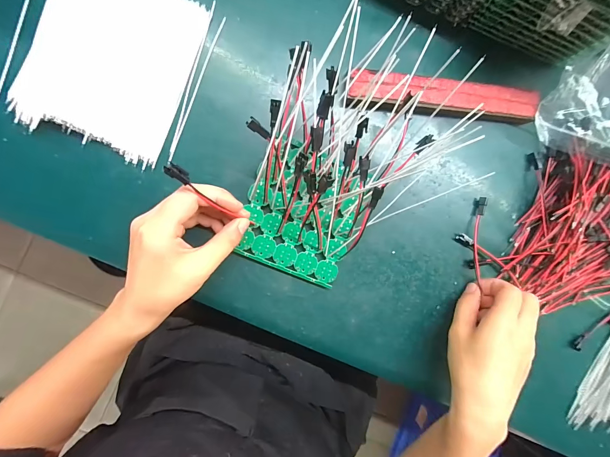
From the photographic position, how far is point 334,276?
11.92 inches

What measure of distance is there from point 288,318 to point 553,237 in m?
0.280

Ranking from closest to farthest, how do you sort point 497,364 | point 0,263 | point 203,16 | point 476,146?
1. point 497,364
2. point 203,16
3. point 476,146
4. point 0,263

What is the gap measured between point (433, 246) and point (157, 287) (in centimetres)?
26.2

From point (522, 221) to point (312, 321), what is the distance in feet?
0.813

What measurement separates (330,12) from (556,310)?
39.8 centimetres

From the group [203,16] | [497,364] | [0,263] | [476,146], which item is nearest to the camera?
[497,364]

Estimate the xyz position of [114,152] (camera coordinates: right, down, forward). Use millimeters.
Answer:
(-172, -69, 283)

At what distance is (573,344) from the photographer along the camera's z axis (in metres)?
0.336

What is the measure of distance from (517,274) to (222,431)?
0.328m

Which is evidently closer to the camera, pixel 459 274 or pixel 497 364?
pixel 497 364

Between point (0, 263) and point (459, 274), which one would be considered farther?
point (0, 263)

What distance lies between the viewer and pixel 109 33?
27.8 cm

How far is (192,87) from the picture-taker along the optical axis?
28.9cm

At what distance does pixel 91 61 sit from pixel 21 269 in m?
0.950

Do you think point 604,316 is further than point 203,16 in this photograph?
Yes

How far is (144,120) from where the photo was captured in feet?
0.930

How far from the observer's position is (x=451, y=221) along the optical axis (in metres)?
0.324

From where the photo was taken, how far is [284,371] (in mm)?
392

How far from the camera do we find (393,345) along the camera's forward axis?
1.048ft

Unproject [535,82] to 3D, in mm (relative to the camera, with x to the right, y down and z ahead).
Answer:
(255, -160, 335)

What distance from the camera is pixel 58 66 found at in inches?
10.67

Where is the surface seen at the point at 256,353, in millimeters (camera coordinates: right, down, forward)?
(-62, 160, 393)
